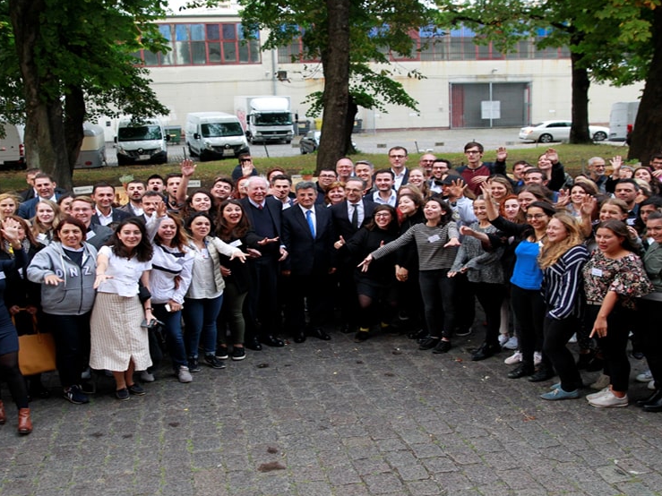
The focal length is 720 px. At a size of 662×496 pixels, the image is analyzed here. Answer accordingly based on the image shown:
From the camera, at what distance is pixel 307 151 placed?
3268cm

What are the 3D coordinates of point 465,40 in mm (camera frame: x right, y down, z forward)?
(10038, -15527, 54575)

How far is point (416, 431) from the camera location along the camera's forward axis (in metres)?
5.70

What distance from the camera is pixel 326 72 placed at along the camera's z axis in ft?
55.2

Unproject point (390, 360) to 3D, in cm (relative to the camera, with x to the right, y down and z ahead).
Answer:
(61, 116, 749)

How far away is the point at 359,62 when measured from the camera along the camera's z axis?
2391 cm

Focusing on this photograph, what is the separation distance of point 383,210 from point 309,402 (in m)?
2.55

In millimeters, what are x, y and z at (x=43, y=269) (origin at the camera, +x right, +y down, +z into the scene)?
(-2446, 179, 6050)

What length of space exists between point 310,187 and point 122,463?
3882 millimetres

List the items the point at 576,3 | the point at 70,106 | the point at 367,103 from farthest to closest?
the point at 367,103
the point at 70,106
the point at 576,3

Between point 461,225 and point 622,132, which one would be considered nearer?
point 461,225

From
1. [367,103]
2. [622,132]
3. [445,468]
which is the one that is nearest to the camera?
[445,468]

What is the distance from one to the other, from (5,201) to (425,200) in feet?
14.6

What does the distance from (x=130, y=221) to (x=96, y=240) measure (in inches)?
31.9

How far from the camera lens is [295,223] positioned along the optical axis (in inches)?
317

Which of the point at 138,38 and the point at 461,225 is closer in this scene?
the point at 461,225

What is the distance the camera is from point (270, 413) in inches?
240

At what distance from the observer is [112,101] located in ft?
76.0

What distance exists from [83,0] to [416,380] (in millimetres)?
12422

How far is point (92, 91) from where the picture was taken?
70.9ft

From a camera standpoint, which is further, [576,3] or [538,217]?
[576,3]

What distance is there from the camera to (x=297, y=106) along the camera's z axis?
176 feet

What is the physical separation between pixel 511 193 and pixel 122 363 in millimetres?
4225
